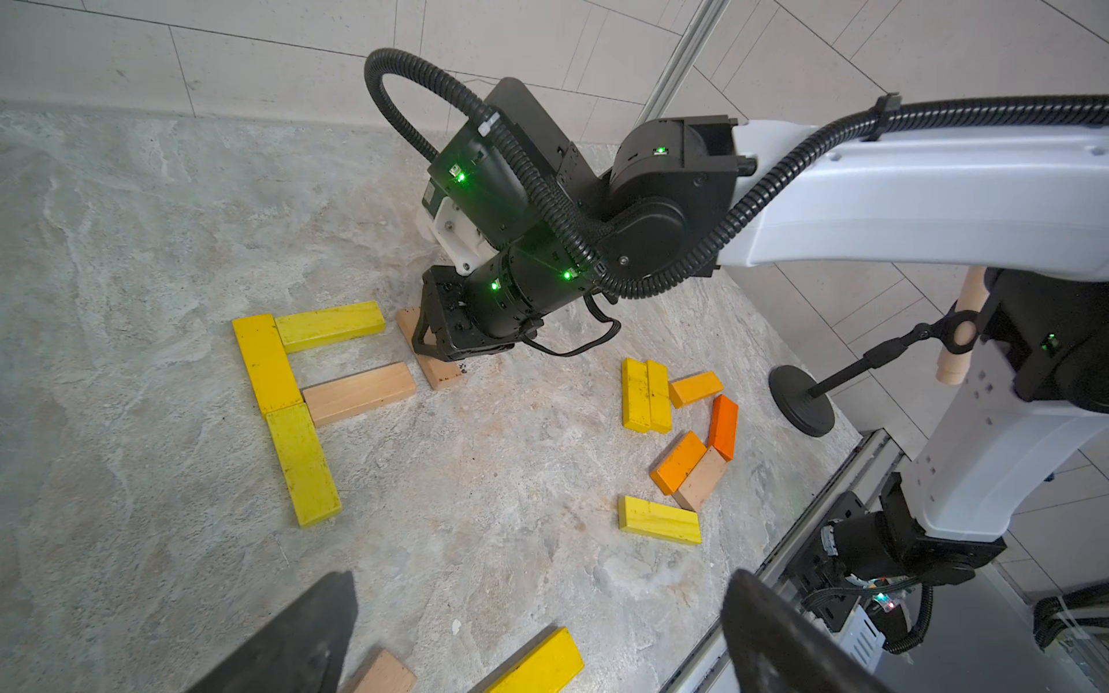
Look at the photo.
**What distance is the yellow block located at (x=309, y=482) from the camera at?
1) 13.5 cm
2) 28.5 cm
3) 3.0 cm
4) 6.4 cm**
2

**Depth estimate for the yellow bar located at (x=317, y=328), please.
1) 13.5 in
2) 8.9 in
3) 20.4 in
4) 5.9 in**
1

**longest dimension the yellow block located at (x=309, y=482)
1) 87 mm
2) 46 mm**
1

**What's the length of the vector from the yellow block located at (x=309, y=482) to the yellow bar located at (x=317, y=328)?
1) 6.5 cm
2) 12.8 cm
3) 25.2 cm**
2

